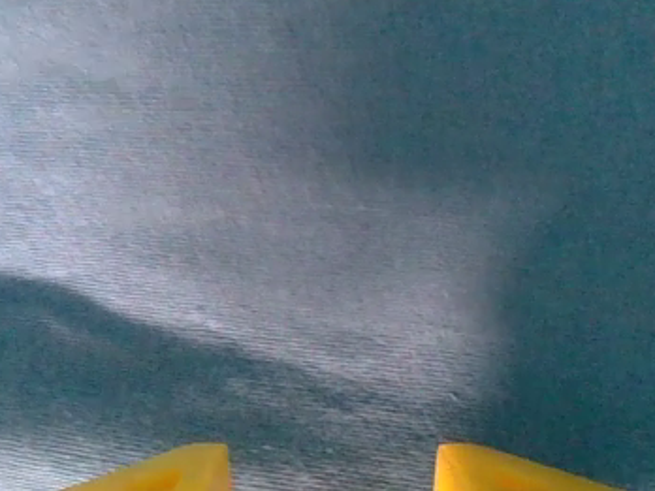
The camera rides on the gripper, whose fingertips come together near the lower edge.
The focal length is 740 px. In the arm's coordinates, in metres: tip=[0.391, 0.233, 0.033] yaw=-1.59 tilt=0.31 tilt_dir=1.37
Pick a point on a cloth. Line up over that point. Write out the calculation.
Cloth: pixel (328, 111)
Spot straight below the gripper: (369, 388)
Error right in the picture ~ -0.006 m
Error up in the picture ~ 0.043 m
Picture right, in the arm's axes = (cos(yaw), sin(yaw)) = (cos(-1.59), sin(-1.59)) = (-0.019, -1.000)
Picture up, in the arm's axes = (-sin(yaw), cos(yaw)) = (1.000, -0.019)
Move = error right * picture right + error up * picture up = -0.006 * (-0.019, -1.000) + 0.043 * (1.000, -0.019) = (0.043, 0.005) m
Goal = tip + move = (0.391, 0.233) + (0.043, 0.005) = (0.434, 0.238) m
Distance to move = sqrt(0.043**2 + 0.005**2) = 0.043 m
Lined up before moving (within 0.02 m)? 0.043 >= 0.02, so no
